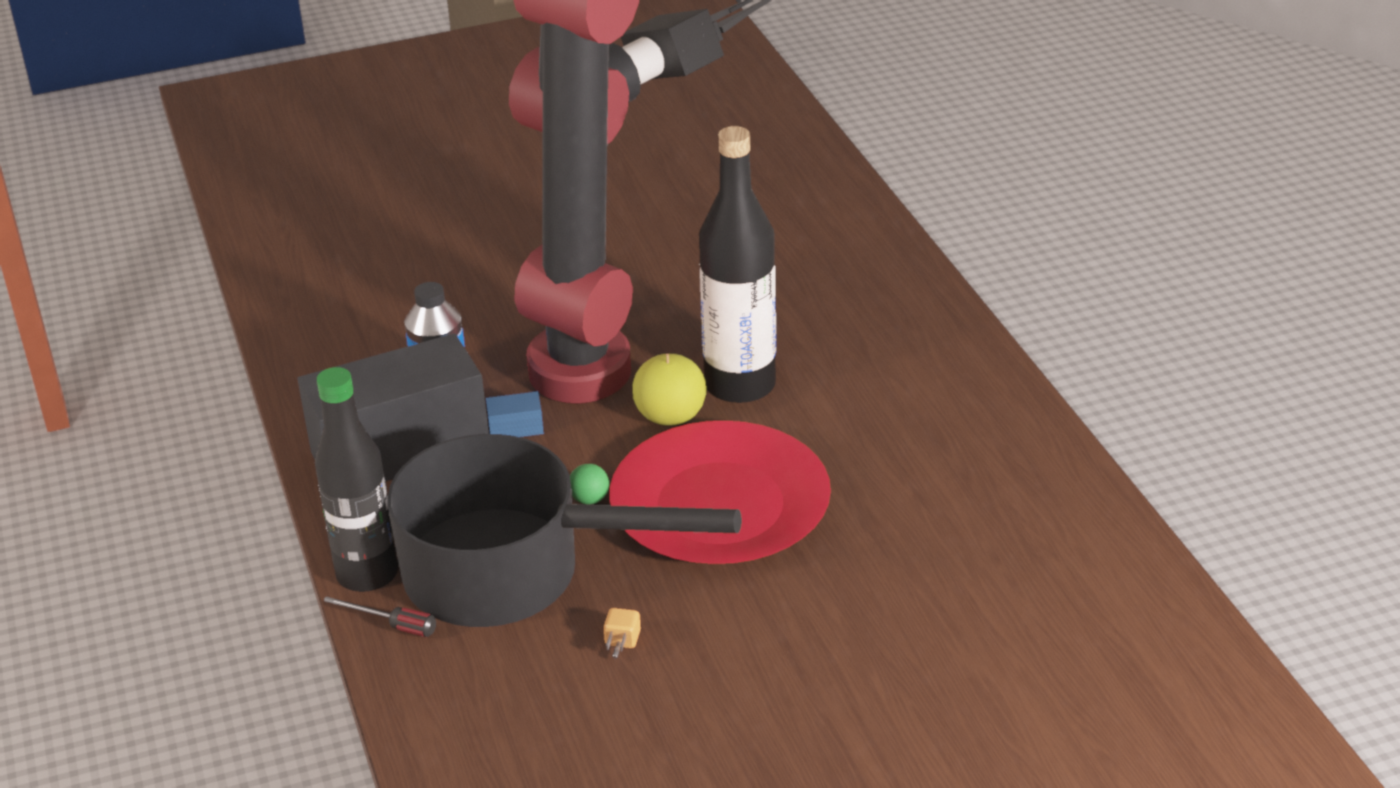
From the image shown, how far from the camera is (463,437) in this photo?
200.5 centimetres

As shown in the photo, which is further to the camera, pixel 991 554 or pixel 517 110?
pixel 517 110

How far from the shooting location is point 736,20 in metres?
2.210

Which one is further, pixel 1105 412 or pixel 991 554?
pixel 1105 412

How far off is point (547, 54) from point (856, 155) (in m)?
0.657

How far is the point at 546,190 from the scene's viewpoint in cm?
209.1

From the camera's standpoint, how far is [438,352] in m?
2.112

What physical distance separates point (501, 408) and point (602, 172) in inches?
10.42

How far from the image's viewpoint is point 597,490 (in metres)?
2.045

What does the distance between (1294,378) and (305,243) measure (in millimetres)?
1797

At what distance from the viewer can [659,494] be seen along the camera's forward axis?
207.0 centimetres

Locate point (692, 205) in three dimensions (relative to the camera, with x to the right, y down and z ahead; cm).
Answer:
(-0.9, -22.5, 249.7)

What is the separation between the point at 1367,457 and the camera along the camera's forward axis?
3.331 meters

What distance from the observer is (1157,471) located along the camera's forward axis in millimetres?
3320

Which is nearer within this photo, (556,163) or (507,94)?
(556,163)

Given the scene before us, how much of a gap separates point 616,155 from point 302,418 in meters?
0.601

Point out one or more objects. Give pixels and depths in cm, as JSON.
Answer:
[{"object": "plug", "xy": [621, 629], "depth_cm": 189.2}, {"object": "ball", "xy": [588, 484], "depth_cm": 204.2}]

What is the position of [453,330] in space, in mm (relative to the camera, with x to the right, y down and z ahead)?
(-255, -66, 2169)
